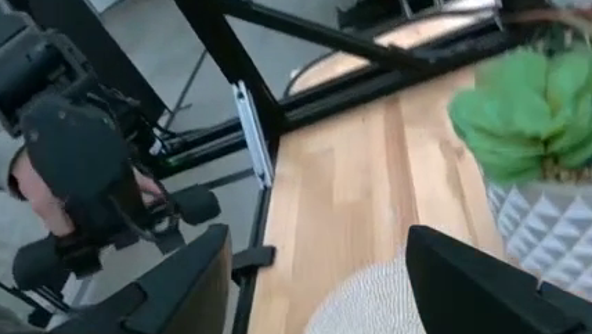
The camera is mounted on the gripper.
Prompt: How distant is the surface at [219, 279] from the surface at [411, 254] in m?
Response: roughly 0.046 metres

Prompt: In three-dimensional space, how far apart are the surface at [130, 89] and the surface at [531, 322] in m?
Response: roughly 3.248 metres

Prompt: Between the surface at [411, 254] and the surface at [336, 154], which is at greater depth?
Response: the surface at [336, 154]

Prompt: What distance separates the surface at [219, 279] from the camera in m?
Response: roughly 0.087 metres

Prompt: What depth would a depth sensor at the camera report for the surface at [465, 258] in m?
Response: roughly 0.086 metres

